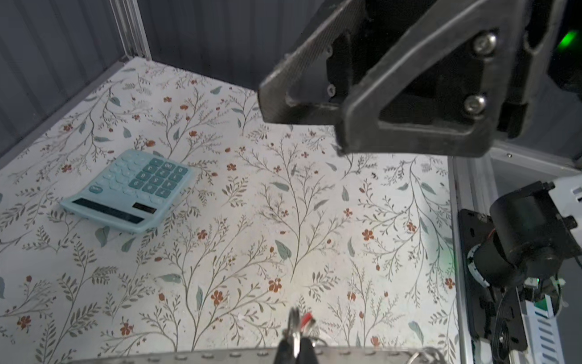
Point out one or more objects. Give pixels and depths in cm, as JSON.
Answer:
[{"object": "pale blue calculator", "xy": [130, 190], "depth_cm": 44.1}]

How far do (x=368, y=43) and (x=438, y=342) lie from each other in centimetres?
37.3

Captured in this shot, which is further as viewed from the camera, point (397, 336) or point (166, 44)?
point (166, 44)

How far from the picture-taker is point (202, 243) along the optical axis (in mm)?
428

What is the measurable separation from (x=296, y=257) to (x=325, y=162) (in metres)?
0.188

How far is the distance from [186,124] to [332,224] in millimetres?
323

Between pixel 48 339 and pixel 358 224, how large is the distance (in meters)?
0.417

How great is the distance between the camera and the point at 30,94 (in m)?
0.524

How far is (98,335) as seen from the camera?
347 millimetres

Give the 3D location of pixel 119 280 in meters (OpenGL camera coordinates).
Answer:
(-0.219, -0.118, -0.387)

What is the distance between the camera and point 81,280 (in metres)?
0.381

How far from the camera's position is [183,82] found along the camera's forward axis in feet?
2.113

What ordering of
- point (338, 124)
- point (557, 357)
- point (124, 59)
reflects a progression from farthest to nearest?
1. point (124, 59)
2. point (557, 357)
3. point (338, 124)

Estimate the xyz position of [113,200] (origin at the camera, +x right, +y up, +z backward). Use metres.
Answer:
(-0.248, -0.024, -0.424)

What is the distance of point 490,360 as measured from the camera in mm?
374

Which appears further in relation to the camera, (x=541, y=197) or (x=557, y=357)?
(x=557, y=357)

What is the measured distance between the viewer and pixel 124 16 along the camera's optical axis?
2.172 feet

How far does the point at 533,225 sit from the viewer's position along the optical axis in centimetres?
33.7
